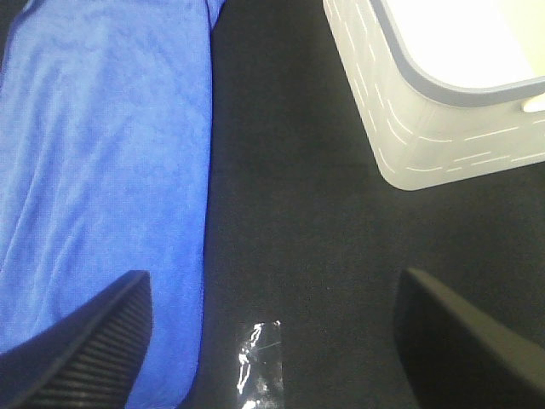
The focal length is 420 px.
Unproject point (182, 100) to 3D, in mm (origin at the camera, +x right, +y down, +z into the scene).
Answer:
(-114, -112, 539)

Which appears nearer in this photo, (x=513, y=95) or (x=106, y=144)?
(x=513, y=95)

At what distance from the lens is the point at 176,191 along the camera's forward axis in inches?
19.52

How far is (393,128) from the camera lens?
1.256 ft

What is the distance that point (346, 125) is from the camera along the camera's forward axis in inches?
20.21

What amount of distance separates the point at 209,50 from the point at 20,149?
0.864ft

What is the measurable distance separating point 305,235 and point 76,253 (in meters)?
0.254

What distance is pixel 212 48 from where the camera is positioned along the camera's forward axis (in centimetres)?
56.7

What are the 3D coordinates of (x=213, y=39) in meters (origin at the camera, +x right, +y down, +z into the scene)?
(-0.079, -0.201, 0.573)

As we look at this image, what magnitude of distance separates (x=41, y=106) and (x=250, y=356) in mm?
404

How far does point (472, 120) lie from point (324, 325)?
0.241m

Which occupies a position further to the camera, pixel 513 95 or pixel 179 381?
pixel 179 381

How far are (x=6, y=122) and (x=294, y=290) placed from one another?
0.416 meters

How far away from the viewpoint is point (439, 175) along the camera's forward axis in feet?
1.451

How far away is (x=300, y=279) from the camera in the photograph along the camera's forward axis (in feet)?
1.485

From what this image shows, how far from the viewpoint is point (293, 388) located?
1.366 feet

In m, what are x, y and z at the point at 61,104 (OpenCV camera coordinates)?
(-0.268, -0.108, 0.546)

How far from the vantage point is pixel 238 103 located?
534 mm

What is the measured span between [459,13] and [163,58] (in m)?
0.384

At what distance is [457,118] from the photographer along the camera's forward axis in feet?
1.050
